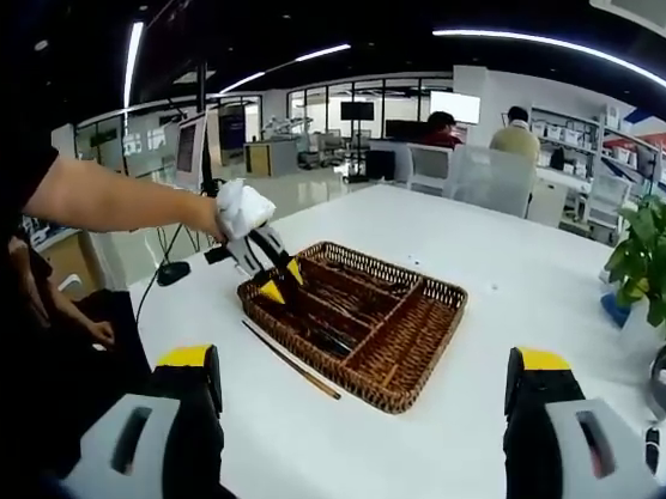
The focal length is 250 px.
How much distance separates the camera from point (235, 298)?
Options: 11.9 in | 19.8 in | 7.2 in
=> 19.8 in
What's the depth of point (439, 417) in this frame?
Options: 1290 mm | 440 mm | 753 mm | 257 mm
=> 257 mm
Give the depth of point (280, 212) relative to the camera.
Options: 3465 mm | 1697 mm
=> 3465 mm
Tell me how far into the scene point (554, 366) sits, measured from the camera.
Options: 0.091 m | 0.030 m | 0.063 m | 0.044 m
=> 0.063 m
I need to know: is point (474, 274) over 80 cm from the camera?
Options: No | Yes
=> No
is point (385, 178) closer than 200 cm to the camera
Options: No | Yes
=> No
